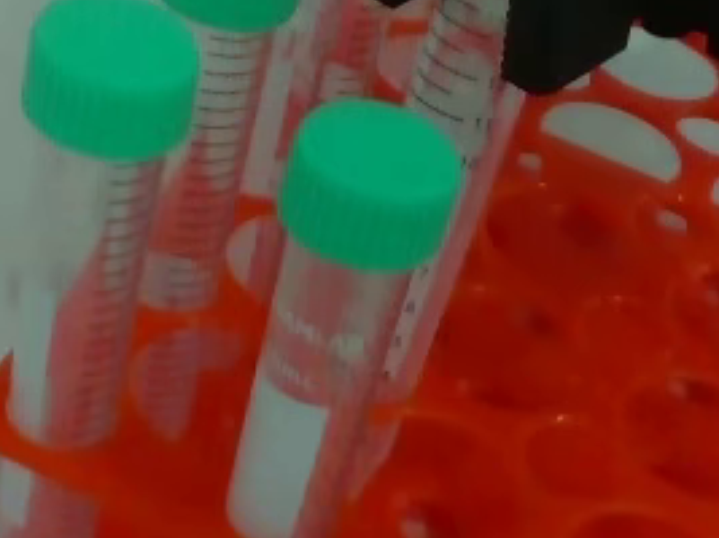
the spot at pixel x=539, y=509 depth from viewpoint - 24 cm
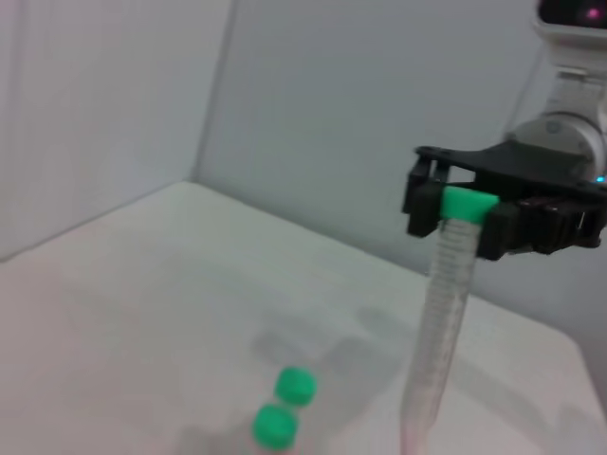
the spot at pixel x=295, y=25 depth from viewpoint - 75 cm
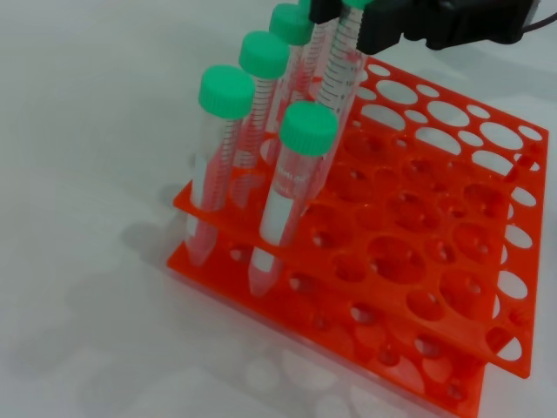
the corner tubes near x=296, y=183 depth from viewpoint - 20 cm
